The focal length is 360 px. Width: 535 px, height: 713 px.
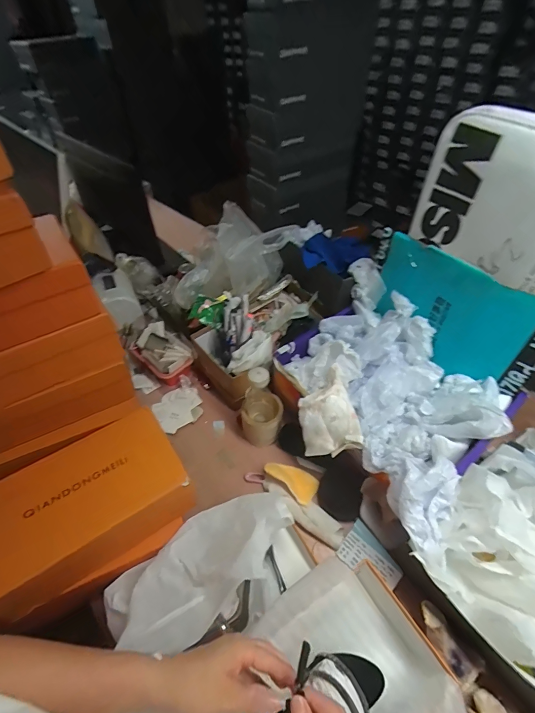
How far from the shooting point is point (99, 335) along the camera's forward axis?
539mm

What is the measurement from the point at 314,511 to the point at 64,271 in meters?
0.570

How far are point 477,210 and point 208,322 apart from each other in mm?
599

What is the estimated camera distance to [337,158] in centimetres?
110.1

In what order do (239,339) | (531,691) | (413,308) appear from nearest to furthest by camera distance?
(531,691)
(413,308)
(239,339)

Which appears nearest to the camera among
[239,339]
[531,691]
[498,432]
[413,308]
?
[531,691]

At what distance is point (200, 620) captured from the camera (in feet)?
1.594

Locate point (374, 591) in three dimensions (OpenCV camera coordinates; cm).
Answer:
(16.8, 37.0, 56.1)

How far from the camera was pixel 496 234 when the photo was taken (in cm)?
57.2

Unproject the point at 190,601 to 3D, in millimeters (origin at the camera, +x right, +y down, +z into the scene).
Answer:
(-105, 334, 485)

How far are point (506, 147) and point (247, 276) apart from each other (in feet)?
1.913

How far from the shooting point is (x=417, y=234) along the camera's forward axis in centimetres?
68.9

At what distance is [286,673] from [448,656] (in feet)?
0.967

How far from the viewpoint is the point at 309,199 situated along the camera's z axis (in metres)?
1.148

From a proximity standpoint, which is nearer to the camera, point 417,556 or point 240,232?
point 417,556

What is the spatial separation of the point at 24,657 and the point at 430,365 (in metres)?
0.692

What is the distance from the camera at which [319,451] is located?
0.649m

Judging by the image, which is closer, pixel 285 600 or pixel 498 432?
pixel 285 600

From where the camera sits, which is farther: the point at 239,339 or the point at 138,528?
the point at 239,339

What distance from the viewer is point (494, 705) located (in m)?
0.480

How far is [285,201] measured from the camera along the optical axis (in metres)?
1.136

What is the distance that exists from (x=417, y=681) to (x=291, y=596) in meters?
0.203

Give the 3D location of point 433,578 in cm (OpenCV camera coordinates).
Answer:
(22.5, 30.1, 48.3)
